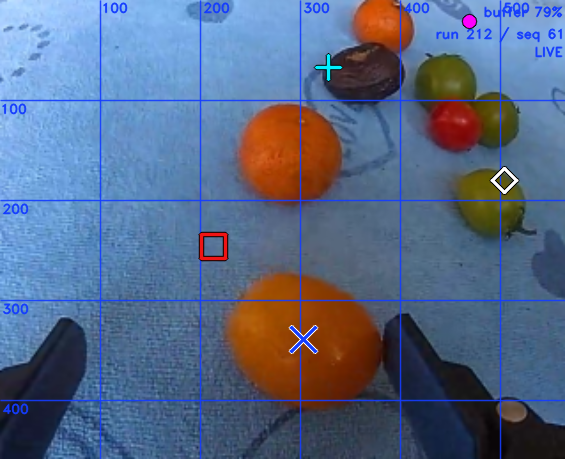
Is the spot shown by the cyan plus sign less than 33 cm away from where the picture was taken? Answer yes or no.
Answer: yes
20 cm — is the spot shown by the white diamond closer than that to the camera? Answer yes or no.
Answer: yes
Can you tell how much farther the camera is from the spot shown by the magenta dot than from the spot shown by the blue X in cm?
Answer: Something like 21.2 cm.
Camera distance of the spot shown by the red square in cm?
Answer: About 15.7 cm.
